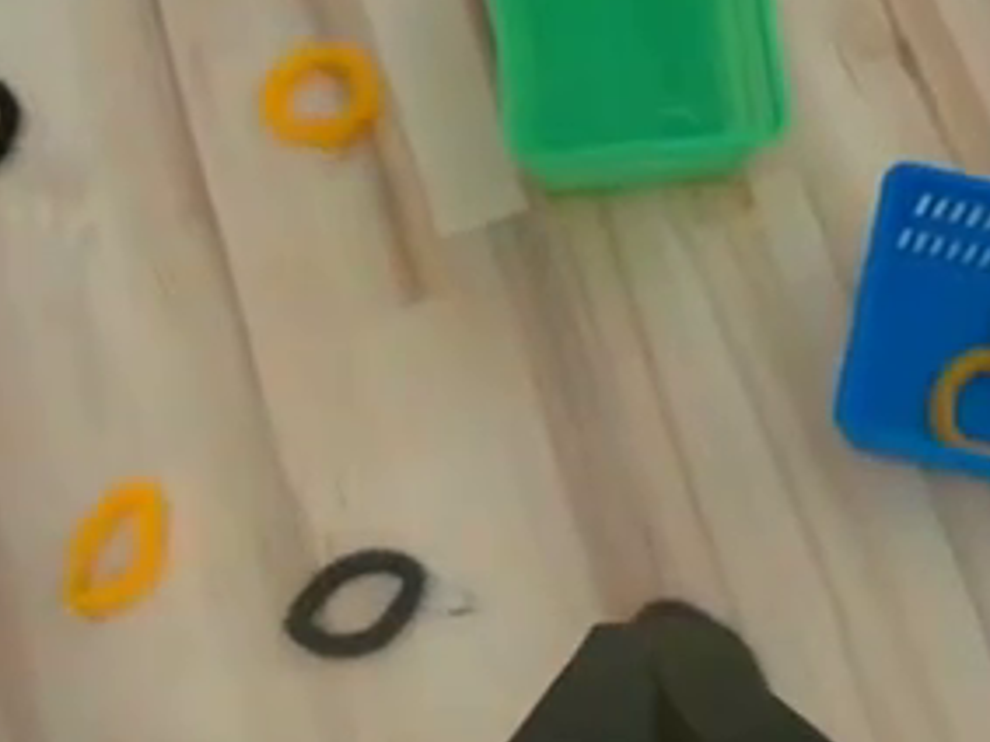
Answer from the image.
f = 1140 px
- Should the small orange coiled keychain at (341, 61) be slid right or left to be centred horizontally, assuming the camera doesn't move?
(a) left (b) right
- (b)
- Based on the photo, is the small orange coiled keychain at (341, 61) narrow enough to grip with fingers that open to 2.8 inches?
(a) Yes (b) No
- (a)
